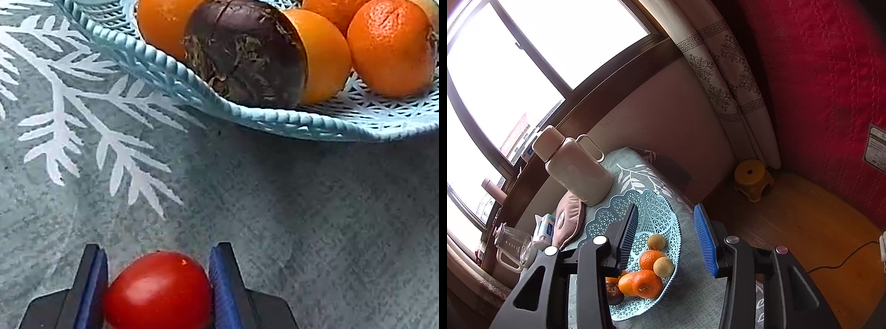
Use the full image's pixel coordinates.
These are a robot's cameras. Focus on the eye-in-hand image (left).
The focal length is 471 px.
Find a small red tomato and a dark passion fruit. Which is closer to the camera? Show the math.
Small red tomato: pixel (157, 302), depth ≈ 10.5 cm
Dark passion fruit: pixel (245, 51), depth ≈ 12.6 cm
Depths: 10.5 < 12.6
Closer to the camera: small red tomato
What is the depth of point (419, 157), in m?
0.178
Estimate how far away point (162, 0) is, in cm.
15.9
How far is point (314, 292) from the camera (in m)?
0.137
